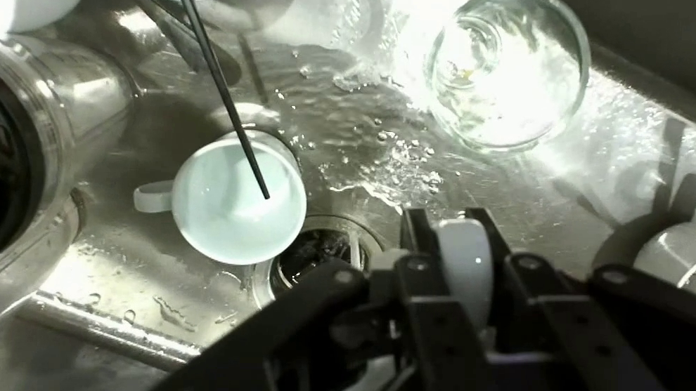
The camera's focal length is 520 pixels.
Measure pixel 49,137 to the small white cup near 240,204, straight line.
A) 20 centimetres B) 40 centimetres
A
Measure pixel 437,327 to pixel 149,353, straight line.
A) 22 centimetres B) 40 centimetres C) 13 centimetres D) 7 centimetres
B
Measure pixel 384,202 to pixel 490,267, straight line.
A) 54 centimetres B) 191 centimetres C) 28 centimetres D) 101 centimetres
C
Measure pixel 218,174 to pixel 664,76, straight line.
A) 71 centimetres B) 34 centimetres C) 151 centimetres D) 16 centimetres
B
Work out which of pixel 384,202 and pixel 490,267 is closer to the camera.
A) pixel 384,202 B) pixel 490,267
B
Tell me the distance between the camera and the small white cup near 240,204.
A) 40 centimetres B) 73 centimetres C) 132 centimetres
A
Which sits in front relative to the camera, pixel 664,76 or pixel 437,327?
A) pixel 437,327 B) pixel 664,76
A
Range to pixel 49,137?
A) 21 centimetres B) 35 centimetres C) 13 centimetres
A
